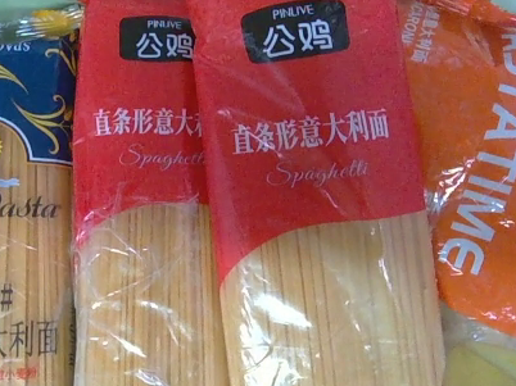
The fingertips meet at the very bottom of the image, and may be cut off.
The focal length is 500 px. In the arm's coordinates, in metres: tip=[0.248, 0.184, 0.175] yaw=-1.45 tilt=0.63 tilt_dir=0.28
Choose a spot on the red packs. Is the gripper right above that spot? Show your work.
Red packs: pixel (333, 254)
Where the gripper would land: (234, 320)
Error right in the picture ≈ 0.038 m
Error up in the picture ≈ 0.025 m
Picture right, in the arm's axes = (cos(yaw), sin(yaw)) = (cos(-1.45), sin(-1.45)) = (0.121, -0.993)
Picture up, in the arm's axes = (-sin(yaw), cos(yaw)) = (0.993, 0.121)
Move = error right × picture right + error up × picture up = 0.038 × (0.121, -0.993) + 0.025 × (0.993, 0.121) = (0.029, -0.035) m
Goal = tip + move = (0.248, 0.184) + (0.029, -0.035) = (0.277, 0.149) m
Length of the move = √(0.029² + (-0.035)²) = 0.045 m
Lined up (within 0.02 m)? 0.045 ≥ 0.02, so no
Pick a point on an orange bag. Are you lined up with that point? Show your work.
Orange bag: pixel (512, 190)
Where the gripper would land: (234, 320)
Error right in the picture ≈ 0.111 m
Error up in the picture ≈ 0.048 m
Picture right, in the arm's axes = (cos(yaw), sin(yaw)) = (cos(-1.45), sin(-1.45)) = (0.121, -0.993)
Picture up, in the arm's axes = (-sin(yaw), cos(yaw)) = (0.993, 0.121)
Move = error right × picture right + error up × picture up = 0.111 × (0.121, -0.993) + 0.048 × (0.993, 0.121) = (0.061, -0.104) m
Goal = tip + move = (0.248, 0.184) + (0.061, -0.104) = (0.309, 0.080) m
Length of the move = √(0.061² + (-0.104)²) = 0.121 m
Lined up (within 0.02 m)? 0.121 ≥ 0.02, so no
